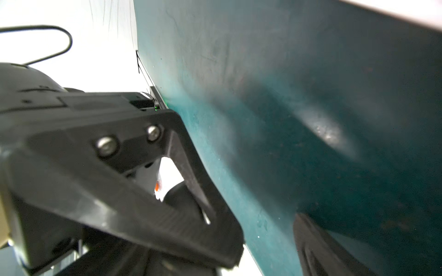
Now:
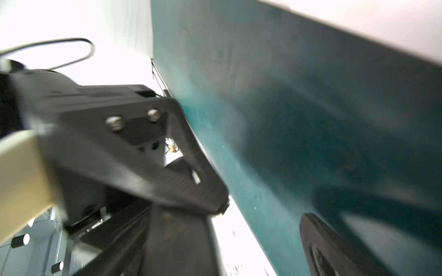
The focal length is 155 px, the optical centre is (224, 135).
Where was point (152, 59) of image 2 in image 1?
[137, 51]
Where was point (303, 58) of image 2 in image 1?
[333, 64]
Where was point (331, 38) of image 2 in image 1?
[381, 37]
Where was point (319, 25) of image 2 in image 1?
[362, 16]
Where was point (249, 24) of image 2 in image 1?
[253, 13]
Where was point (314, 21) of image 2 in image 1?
[354, 10]
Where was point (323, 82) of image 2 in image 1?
[364, 99]
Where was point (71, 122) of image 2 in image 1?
moved
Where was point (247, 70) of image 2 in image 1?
[250, 73]
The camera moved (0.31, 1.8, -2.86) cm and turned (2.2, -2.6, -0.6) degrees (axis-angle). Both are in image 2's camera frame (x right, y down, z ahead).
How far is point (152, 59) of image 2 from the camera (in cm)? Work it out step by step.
Same point in image 1: (137, 51)
Lens distortion: small, but non-square pixels can throw off triangulation
Estimated depth ≈ 52.9 cm
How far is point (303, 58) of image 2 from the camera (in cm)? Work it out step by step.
Same point in image 1: (333, 64)
Lens distortion: small, but non-square pixels can throw off triangulation
Estimated depth ≈ 9.8 cm
